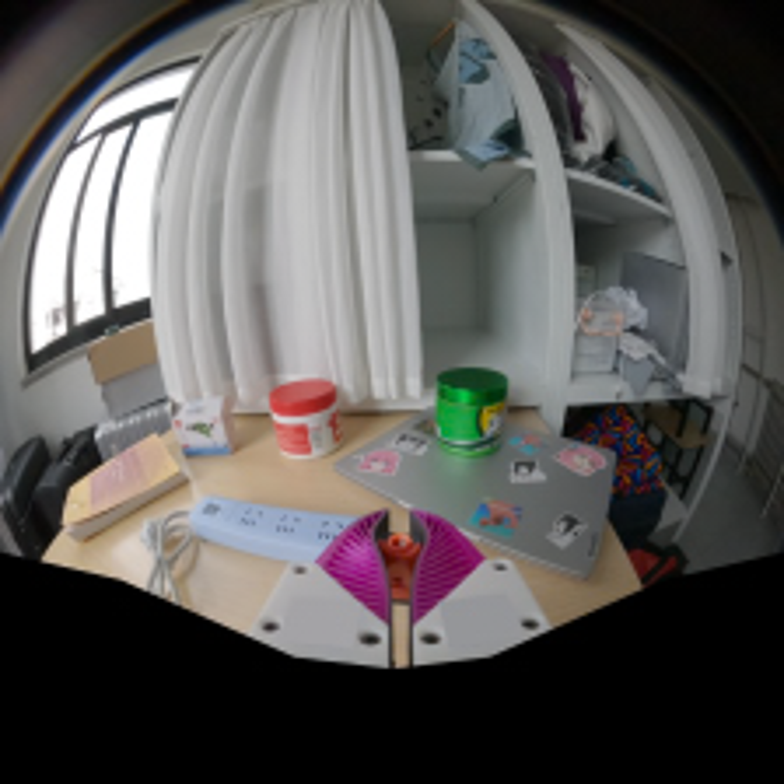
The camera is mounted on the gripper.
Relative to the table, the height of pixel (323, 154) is 17.4 in.
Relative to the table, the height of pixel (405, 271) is 9.5 in.
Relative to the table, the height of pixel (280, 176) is 17.5 in.
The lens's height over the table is 9.0 in.
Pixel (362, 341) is 5.5 in above the table.
